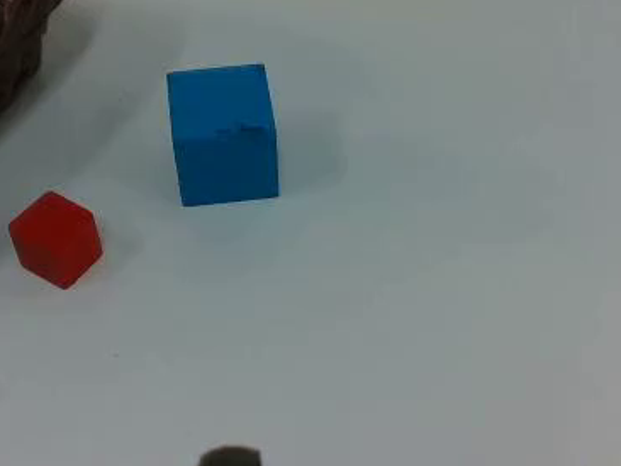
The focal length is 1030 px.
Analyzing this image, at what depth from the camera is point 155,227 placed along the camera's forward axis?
51.1cm

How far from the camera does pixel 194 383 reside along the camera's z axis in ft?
1.476

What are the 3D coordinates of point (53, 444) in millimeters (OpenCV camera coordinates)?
(-107, 88, 431)

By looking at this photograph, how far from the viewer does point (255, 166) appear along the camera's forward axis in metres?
0.504

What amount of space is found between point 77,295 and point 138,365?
5.1 cm

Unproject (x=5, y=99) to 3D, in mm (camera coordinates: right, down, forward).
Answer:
(-161, -71, 550)

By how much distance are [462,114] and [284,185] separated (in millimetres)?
110

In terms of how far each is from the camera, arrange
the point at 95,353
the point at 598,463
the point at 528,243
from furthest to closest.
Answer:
the point at 528,243 > the point at 95,353 > the point at 598,463

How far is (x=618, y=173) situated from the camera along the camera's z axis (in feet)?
1.750

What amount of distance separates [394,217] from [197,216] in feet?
0.322

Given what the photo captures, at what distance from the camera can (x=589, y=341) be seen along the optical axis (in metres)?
0.464

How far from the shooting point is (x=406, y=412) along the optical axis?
0.439 m

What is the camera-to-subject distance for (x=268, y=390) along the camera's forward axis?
0.448 metres

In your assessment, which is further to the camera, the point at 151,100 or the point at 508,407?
the point at 151,100

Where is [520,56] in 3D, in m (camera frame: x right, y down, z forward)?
(0.120, -0.101, 0.596)

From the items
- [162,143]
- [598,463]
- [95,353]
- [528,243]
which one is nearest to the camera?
[598,463]

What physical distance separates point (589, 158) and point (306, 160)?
0.148 m

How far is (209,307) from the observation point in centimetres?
47.8

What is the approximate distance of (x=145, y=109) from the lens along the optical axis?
0.567 m

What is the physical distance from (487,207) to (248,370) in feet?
0.496

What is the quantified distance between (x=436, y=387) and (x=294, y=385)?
6.2cm

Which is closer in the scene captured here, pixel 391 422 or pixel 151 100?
pixel 391 422
